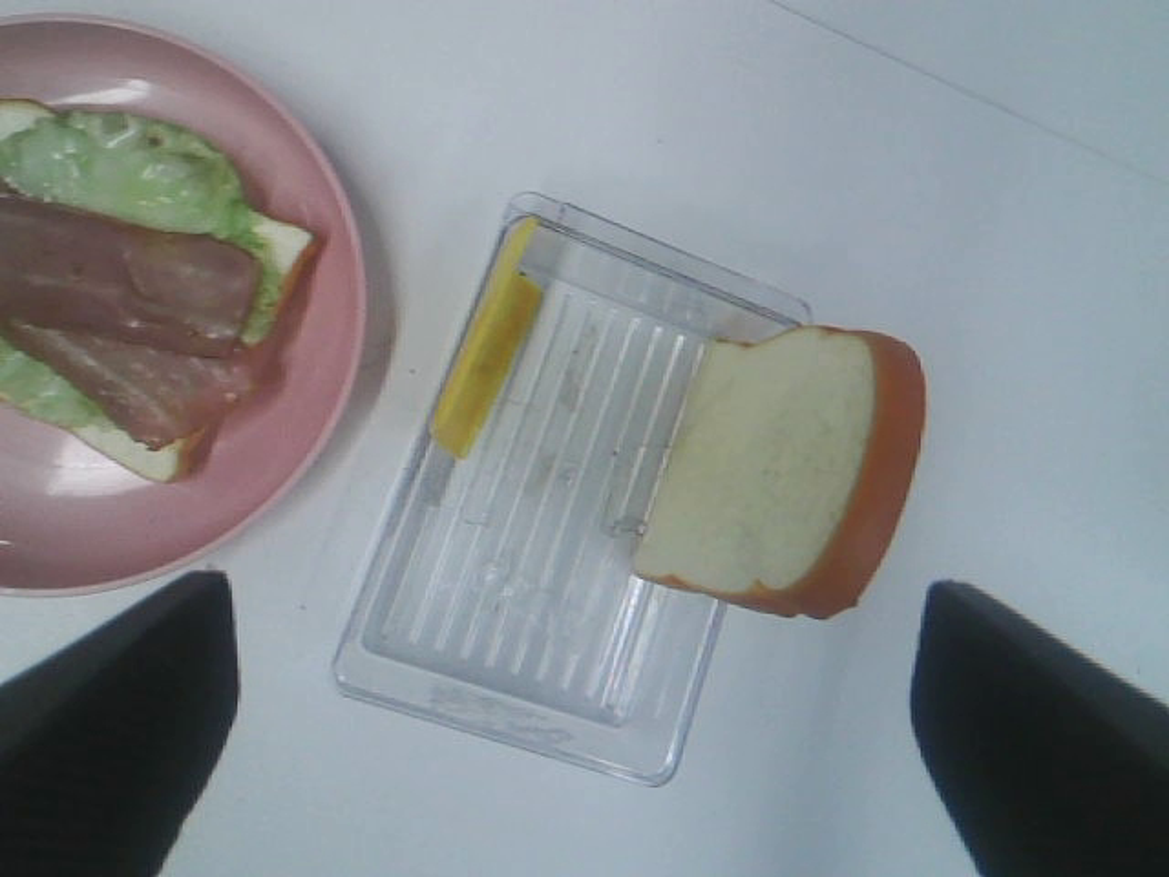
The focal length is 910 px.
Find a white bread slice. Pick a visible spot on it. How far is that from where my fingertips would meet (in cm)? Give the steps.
Where the fingertips would meet: at (586, 644), depth ≈ 12.0 cm
White bread slice: at (793, 457), depth ≈ 30.0 cm
Forward = object depth − fingertip depth = 30.0 − 12.0 = 18.0 cm
Right of the fingertips ≈ 6.8 cm
Down from the fingertips ≈ -1.5 cm
Distance = √(forward² + right² + down²) = √(18.0² + 6.8² + (-1.5)²) = 19.3 cm
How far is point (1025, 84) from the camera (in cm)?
45.5
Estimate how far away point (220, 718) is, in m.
0.114
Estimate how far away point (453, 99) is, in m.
0.392
